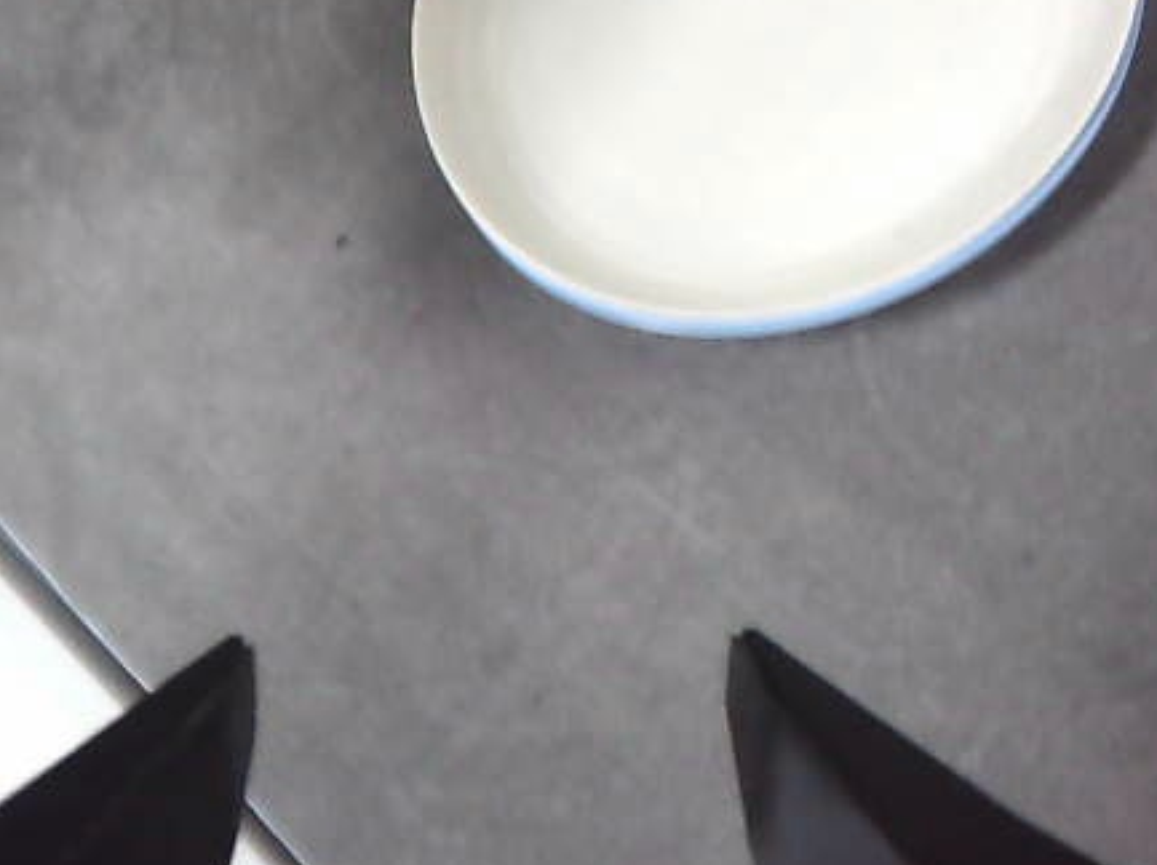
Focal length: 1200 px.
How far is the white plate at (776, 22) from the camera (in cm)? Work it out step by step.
Actual size ≈ 19.9 cm
Edges: (415, 42), (1134, 42)
Size in the image = 1134 - 415 = 719 px
Distance = focal length · actual size / size in the image = 1200 · 19.9 / 719 = 33.2 cm
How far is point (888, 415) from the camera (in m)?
0.319
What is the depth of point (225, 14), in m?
0.452
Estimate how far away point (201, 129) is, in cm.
44.0
